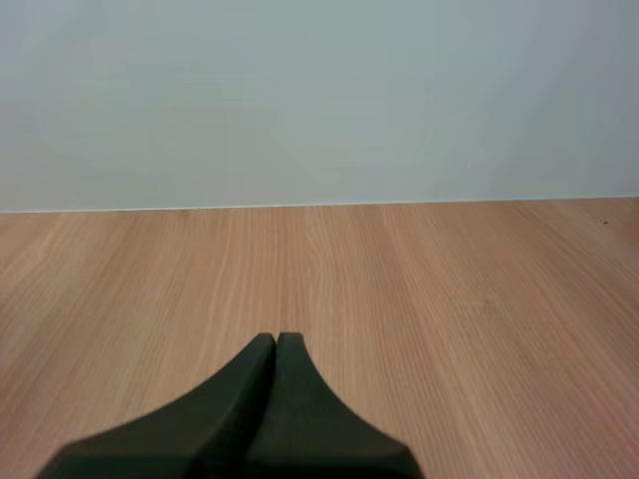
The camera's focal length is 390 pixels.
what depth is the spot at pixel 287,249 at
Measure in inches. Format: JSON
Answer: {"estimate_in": 14.6}
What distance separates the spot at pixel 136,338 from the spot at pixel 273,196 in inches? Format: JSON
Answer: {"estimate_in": 8.3}
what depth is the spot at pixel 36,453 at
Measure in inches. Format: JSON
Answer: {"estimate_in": 8.4}
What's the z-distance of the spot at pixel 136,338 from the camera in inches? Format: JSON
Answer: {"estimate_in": 11.0}
